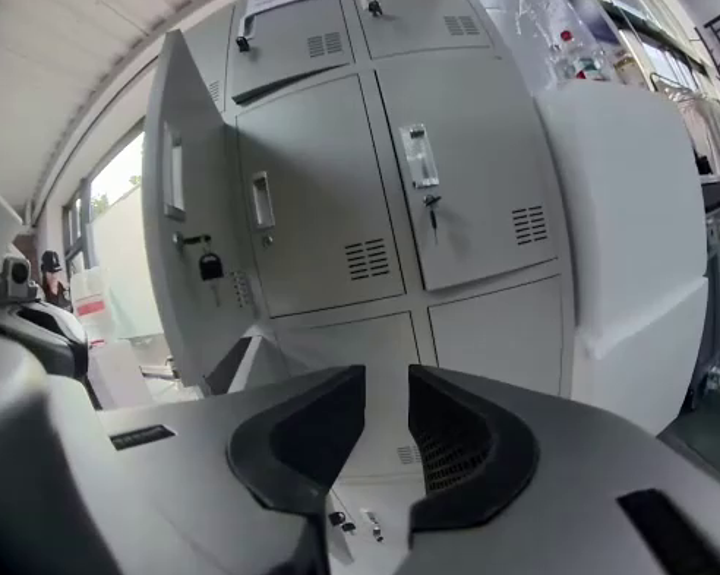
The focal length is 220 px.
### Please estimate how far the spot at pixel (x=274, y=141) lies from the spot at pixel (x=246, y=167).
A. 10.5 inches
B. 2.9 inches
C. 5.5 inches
B

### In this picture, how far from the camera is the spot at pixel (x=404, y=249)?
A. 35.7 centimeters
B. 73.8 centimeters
A

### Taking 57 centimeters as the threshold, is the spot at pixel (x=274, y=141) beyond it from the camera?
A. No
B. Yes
A

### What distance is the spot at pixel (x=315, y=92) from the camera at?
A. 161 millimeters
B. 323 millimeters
B

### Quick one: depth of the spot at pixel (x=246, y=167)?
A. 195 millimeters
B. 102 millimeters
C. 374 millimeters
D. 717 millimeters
C

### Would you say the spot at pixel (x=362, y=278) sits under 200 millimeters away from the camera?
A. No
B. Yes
A

